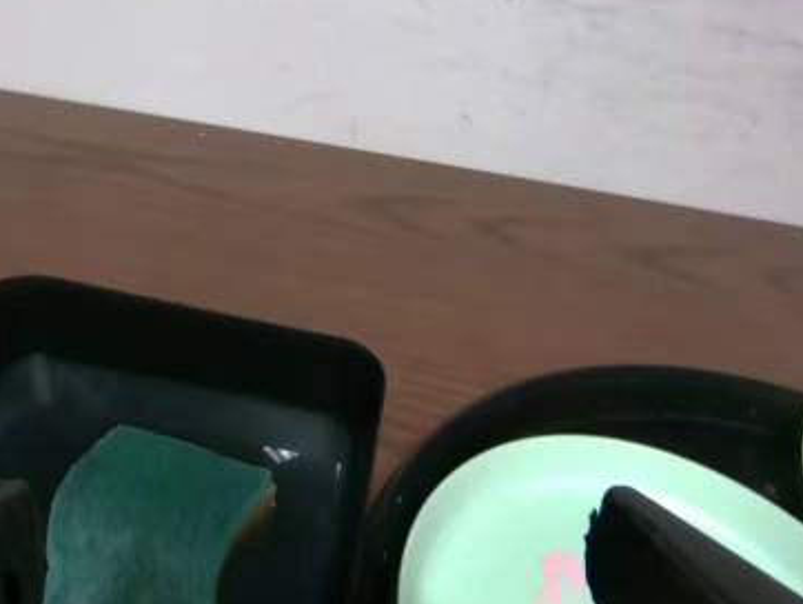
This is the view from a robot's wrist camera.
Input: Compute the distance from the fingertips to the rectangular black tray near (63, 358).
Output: 0.281 metres.
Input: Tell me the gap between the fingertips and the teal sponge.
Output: 0.172 metres.
